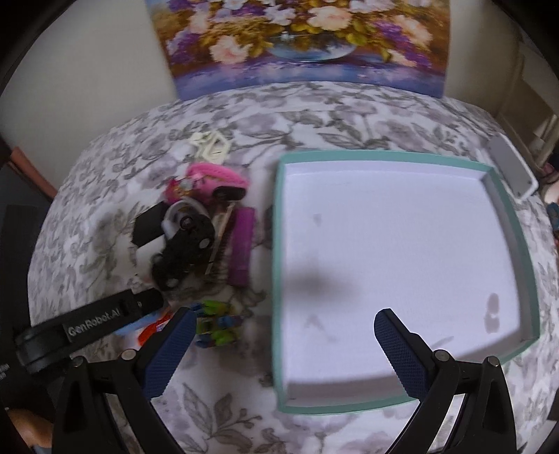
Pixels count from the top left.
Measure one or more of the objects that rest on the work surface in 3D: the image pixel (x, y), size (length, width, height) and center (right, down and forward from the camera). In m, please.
1. pink toy: [209, 181], [0.052, 0.049, 0.052], [-0.064, -0.048, 0.221] m

